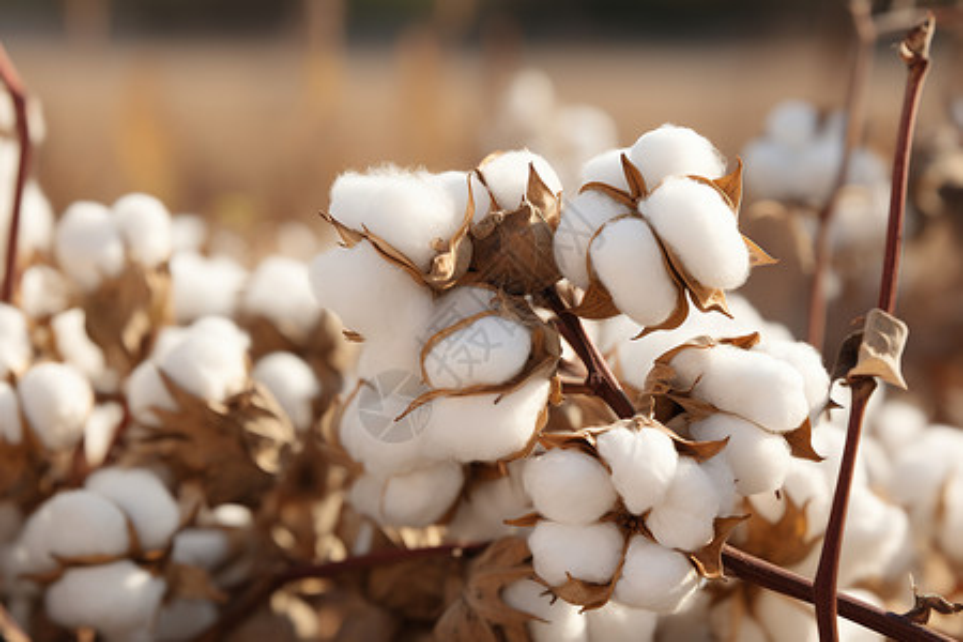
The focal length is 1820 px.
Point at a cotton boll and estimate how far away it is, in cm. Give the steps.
Pixel: (484, 422)
Edges: (426, 441), (546, 403)
Apparent size = √((546 − 426)² + (441 − 403)²) = 126 px
Real size ≈ 4.4 cm
Distance = focal length × real size ÷ apparent size = 1820 × 4.4 ÷ 126 = 63.6 cm
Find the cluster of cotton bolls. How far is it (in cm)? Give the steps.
Pixel: (431, 332)
Edges: (431, 521), (435, 174)
Apparent size = √((435 − 431)² + (521 − 174)²) = 347 px
Real size ≈ 12.1 cm
Distance = focal length × real size ÷ apparent size = 1820 × 12.1 ÷ 347 = 63.5 cm
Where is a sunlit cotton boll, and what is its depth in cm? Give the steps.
Pixel: (698, 232)
Edges: (662, 185), (741, 283)
Apparent size = √((741 − 662)² + (283 − 185)²) = 126 px
Real size ≈ 4.3 cm
Distance = focal length × real size ÷ apparent size = 1820 × 4.3 ÷ 126 = 62.1 cm
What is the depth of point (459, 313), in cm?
63.3
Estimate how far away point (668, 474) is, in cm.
61.6
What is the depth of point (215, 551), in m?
0.815
